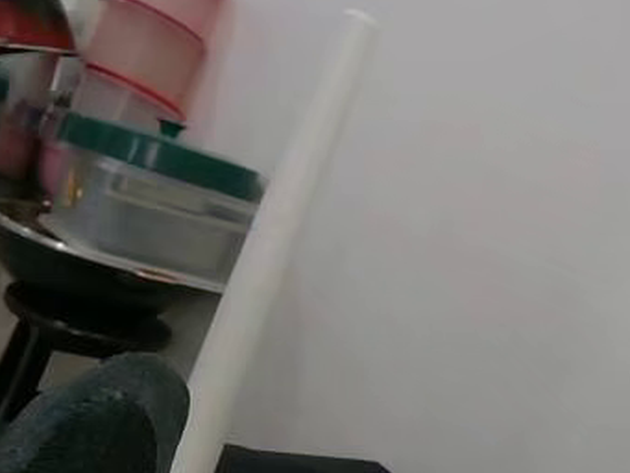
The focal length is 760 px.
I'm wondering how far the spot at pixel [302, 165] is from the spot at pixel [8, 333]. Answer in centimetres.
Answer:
The actual distance between the spot at pixel [8, 333] and the spot at pixel [302, 165] is close to 96.8 centimetres.
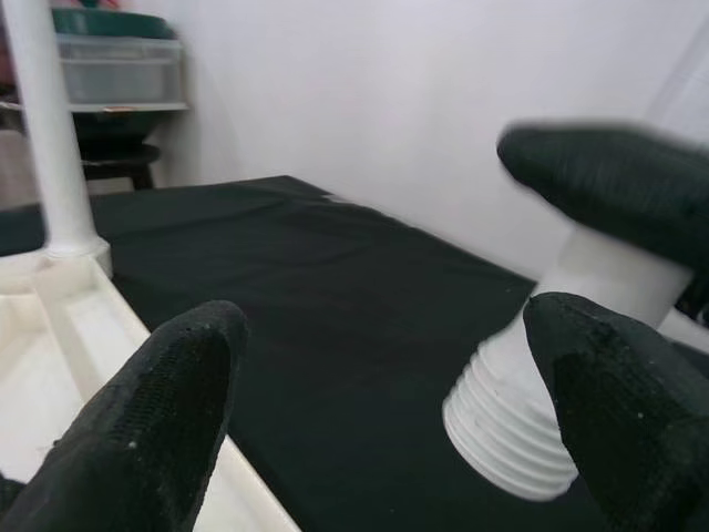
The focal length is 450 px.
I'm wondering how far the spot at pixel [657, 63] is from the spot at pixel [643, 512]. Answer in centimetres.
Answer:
The actual distance between the spot at pixel [643, 512] and the spot at pixel [657, 63] is close to 47.0 centimetres.
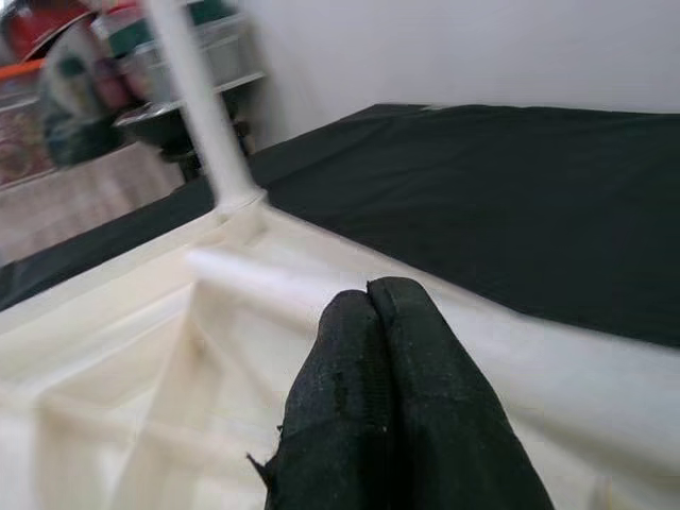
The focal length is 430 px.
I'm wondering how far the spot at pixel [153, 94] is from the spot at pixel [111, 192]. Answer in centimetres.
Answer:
The actual distance between the spot at pixel [111, 192] and the spot at pixel [153, 94] is close to 36.1 centimetres.
